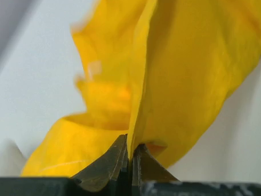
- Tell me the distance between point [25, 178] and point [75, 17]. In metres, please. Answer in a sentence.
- The vector from point [25, 178] to point [75, 17] has a length of 0.642 m.
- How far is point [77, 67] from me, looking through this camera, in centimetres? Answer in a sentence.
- The distance between the lens and point [77, 67] is 53.5 cm.
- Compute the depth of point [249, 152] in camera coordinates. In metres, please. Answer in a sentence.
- Point [249, 152] lies at roughly 0.342 m from the camera.
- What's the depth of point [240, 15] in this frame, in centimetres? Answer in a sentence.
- The depth of point [240, 15] is 33.2 cm.
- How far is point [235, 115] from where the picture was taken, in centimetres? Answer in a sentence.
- Point [235, 115] lies at roughly 37.5 cm from the camera.
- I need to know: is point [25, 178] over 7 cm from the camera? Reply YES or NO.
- NO.
